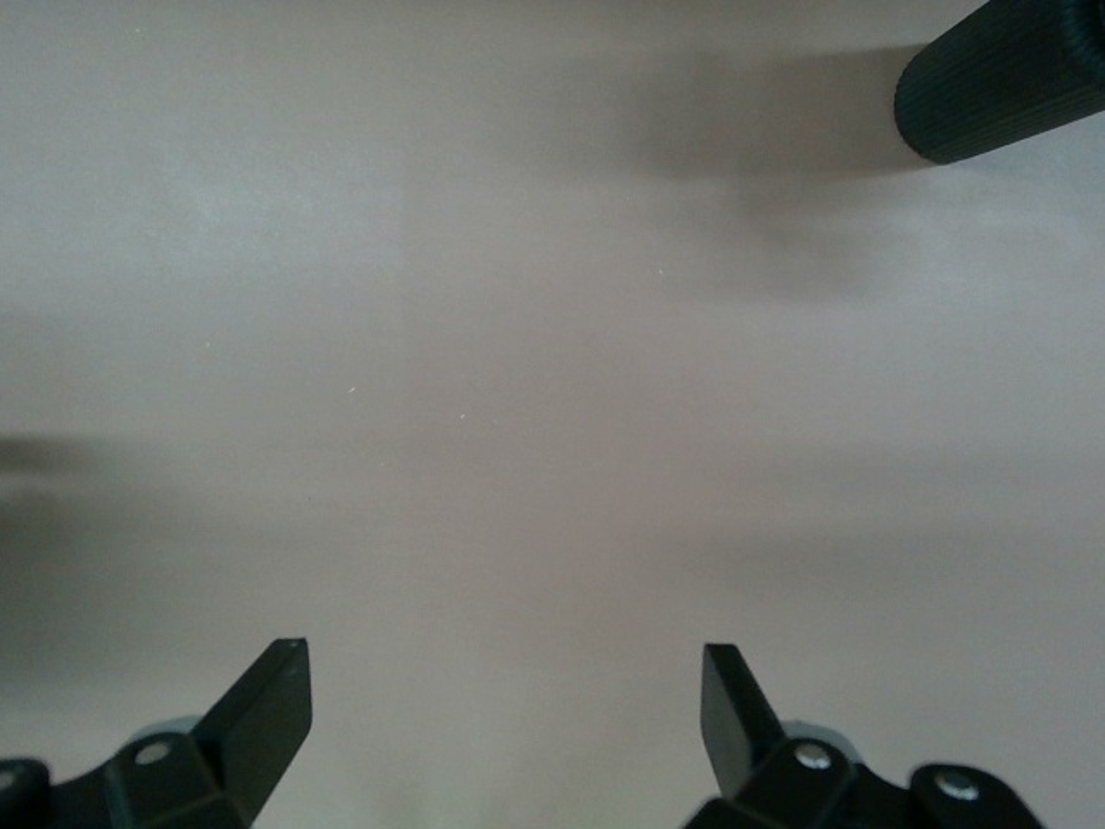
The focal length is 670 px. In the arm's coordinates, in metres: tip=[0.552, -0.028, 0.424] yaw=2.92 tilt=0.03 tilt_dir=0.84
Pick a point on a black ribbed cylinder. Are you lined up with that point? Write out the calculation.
Black ribbed cylinder: pixel (1019, 69)
Where the gripper would land: (546, 417)
Error right in the image ≈ 0.282 m
Error up in the image ≈ 0.226 m
Image right, in the arm's axes = (cos(yaw), sin(yaw)) = (cos(2.92), sin(2.92)) = (-0.976, 0.220)
Image up, in the arm's axes = (-sin(yaw), cos(yaw)) = (-0.220, -0.976)
Move = error right × image right + error up × image up = 0.282 × (-0.976, 0.220) + 0.226 × (-0.220, -0.976) = (-0.325, -0.159) m
Goal = tip + move = (0.552, -0.028) + (-0.325, -0.159) = (0.227, -0.187) m
Length of the move = √((-0.325)² + (-0.159)²) = 0.362 m
Lined up (within 0.02 m)? 0.362 ≥ 0.02, so no
